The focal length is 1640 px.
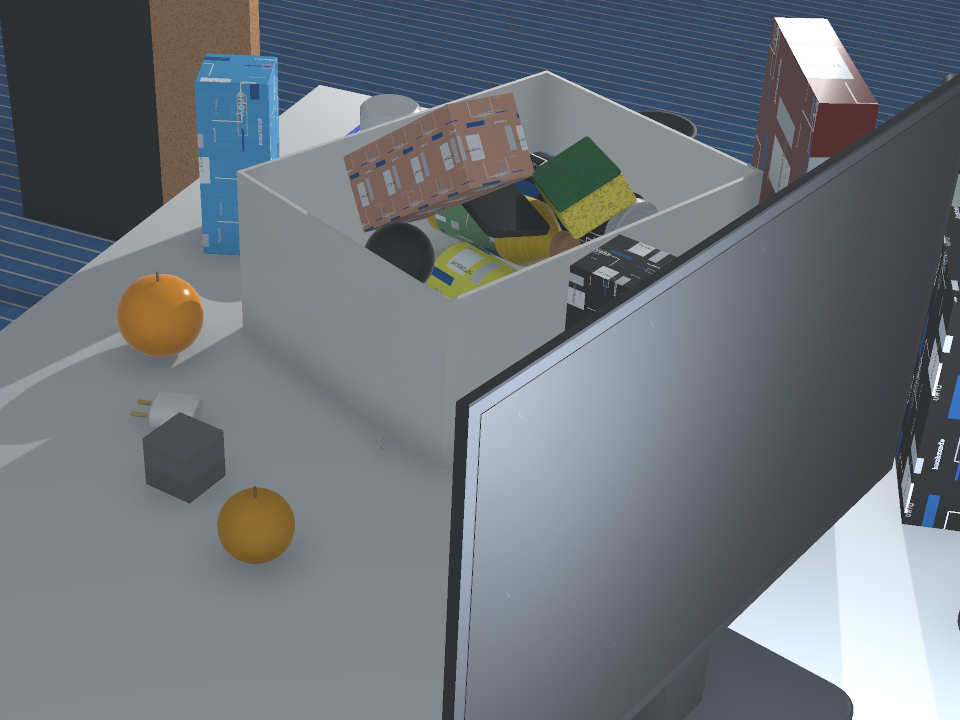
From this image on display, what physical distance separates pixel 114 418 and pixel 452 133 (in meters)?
0.401

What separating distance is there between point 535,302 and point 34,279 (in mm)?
2107

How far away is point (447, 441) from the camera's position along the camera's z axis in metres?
1.419

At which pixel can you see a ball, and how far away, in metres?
(404, 249), 1.492 metres

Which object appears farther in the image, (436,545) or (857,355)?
(436,545)

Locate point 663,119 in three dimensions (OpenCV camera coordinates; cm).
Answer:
(20.5, -26.8, 182.7)

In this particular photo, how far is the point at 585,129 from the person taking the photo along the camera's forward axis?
1.732m

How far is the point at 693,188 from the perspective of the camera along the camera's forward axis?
5.388 feet

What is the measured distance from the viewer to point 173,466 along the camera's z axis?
1.366 m

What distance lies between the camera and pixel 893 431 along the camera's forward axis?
127.9cm

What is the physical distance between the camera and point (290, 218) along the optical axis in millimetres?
1478

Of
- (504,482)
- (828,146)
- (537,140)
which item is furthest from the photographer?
(537,140)

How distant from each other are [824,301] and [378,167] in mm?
562

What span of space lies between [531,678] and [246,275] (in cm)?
74.6

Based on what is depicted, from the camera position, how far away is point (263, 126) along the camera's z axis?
5.413ft

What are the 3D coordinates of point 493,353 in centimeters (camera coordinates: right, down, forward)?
(1.2, -0.6, 140.9)

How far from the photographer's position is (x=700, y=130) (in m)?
4.035

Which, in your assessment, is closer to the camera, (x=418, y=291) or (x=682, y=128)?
(x=418, y=291)
